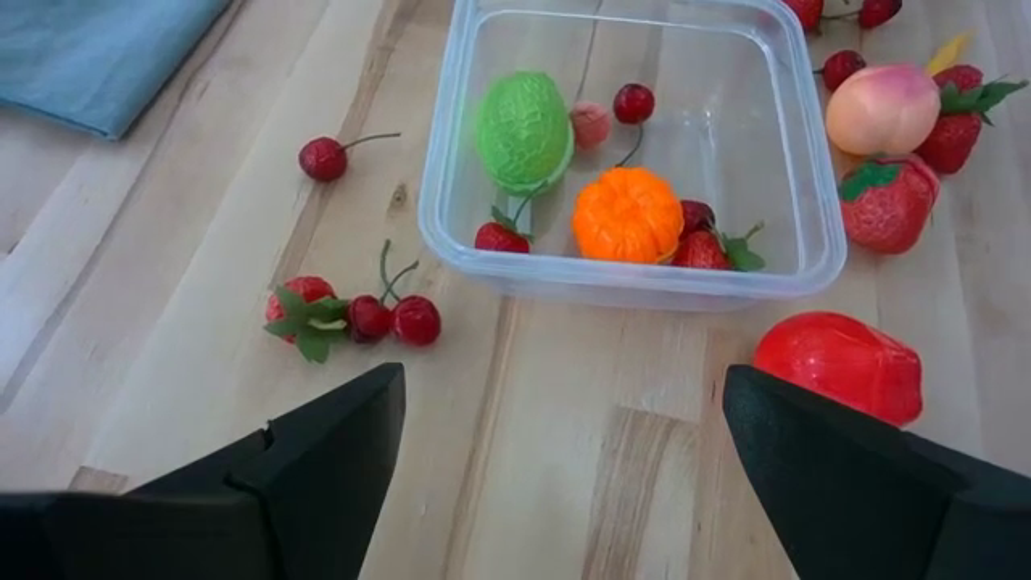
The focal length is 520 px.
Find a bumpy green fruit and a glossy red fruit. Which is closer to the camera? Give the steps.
Bumpy green fruit: at (524, 132), depth ≈ 24.4 cm
Glossy red fruit: at (840, 363), depth ≈ 20.3 cm
Depths: 20.3 < 24.4
Answer: glossy red fruit
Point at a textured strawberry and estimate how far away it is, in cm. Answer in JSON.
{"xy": [890, 200], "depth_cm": 25.5}
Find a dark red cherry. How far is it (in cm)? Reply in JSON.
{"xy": [633, 105], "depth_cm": 29.2}
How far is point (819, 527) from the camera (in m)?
0.08
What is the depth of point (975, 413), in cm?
24.8
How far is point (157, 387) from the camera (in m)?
0.24
